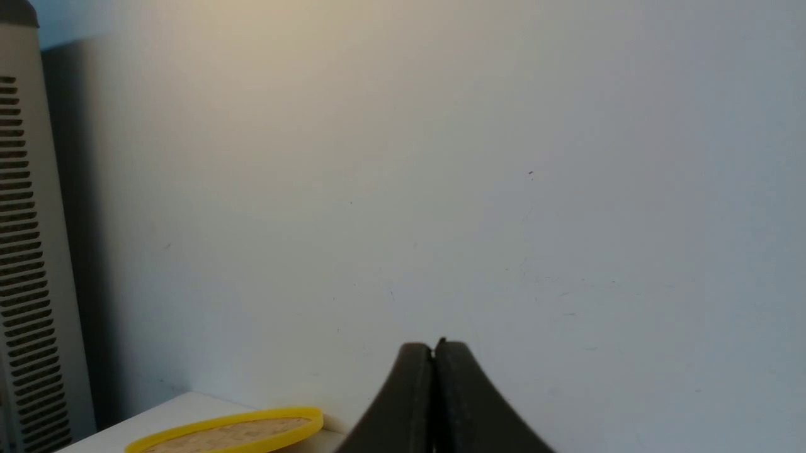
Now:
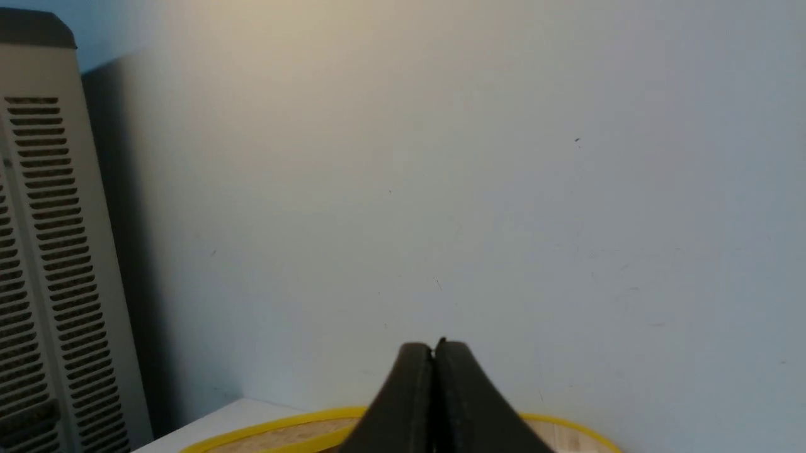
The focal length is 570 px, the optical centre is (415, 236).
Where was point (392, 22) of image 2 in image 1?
[364, 41]
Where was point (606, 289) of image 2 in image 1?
[549, 311]
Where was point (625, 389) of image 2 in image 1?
[560, 405]
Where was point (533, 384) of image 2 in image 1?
hidden
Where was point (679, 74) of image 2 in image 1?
[626, 121]
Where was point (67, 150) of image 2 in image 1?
[21, 132]
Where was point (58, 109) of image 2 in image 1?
[15, 90]
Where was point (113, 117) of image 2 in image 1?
[71, 100]
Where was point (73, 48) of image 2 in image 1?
[35, 27]
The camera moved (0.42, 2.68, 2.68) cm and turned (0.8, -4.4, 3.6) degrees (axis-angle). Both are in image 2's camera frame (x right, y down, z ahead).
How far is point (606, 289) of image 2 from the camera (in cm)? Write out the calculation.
In image 1: (549, 311)
Lens distortion: small
Corrected for the turn = (549, 311) rotated by (-0.8, 4.4, -3.6) degrees = (601, 311)
Parallax in y = 311 − 289 = 22 px
Pixels from centre = 311 − 236 = 75 px
Depth = (focal length × move down − pixels from centre × move ahead) / parallax = (570 × 2.68 − 75 × 2.68) / 22 = (1527.6 − 201) / 22 = 1326.6 / 22 = 60.3 cm
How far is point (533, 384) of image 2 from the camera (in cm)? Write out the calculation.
In image 1: hidden, so can't triangulate
Estimated depth ≈ 69.5 cm
